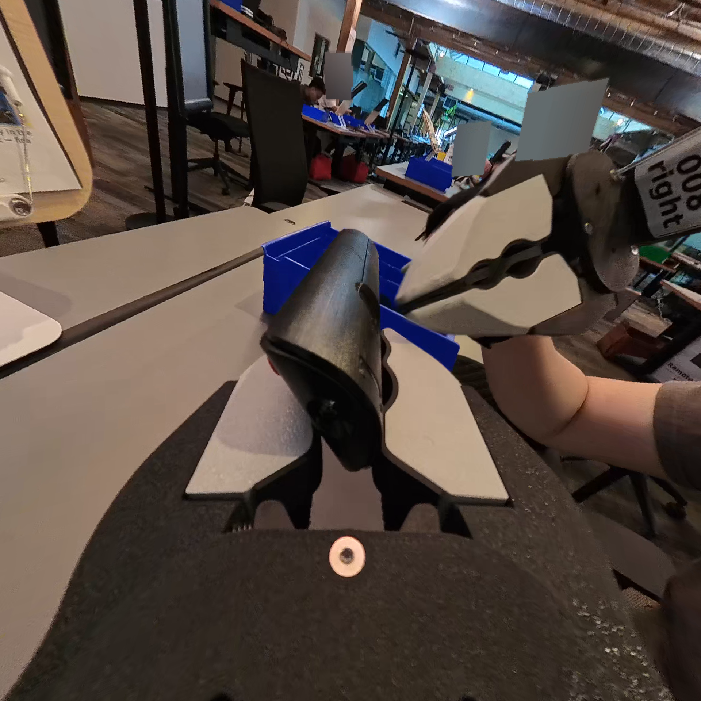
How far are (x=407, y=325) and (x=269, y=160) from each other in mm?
1180

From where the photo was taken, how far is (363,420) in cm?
6.8

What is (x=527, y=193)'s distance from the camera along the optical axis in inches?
5.07

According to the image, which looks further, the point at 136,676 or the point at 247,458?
the point at 247,458

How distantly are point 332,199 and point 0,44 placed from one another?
1.086 metres

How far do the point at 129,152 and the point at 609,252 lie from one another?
391.9 cm

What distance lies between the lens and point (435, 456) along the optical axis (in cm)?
7.1

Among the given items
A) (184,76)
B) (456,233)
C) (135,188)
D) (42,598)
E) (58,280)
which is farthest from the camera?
(135,188)

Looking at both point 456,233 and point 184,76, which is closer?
point 456,233

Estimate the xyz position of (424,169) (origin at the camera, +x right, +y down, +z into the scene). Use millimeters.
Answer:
(451, -1097, 1784)

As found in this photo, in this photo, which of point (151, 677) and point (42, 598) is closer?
point (151, 677)

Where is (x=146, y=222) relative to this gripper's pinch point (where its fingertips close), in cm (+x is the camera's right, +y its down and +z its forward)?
(-123.8, -76.8, 164.3)

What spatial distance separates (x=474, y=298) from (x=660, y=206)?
125 millimetres

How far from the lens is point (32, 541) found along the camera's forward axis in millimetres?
189

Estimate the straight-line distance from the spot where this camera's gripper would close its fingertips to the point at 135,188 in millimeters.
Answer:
2977

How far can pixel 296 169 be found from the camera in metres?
1.397

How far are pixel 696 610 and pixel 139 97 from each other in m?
6.376

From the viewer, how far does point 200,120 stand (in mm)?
2462

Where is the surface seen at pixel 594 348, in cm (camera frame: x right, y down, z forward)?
(227.0, -2.2, 273.6)

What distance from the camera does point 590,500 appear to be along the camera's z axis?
1.354 m

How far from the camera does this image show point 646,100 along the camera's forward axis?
4287mm

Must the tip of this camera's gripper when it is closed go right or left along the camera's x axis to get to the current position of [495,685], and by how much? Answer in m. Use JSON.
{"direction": "right", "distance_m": 0.019}

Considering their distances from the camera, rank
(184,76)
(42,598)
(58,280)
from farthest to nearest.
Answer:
1. (184,76)
2. (58,280)
3. (42,598)

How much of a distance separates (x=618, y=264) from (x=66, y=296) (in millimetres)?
513

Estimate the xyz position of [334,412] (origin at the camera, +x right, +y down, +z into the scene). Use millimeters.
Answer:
(-4, 14, 66)

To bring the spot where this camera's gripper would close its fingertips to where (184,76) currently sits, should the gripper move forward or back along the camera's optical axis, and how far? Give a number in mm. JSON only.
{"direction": "forward", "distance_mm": 502}

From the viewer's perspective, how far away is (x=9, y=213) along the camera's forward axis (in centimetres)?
20.8
